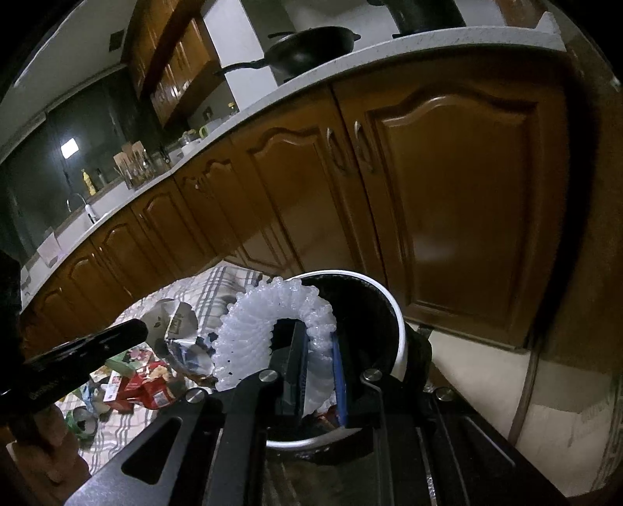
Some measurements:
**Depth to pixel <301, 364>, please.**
~9 centimetres.

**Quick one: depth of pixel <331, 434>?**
~13 centimetres.

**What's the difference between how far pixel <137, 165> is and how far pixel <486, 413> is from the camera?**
~94 centimetres.

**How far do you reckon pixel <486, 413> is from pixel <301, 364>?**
~66 centimetres.

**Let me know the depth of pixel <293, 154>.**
~59 centimetres.

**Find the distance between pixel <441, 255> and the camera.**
~51 centimetres.

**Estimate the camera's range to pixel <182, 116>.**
~159 centimetres.

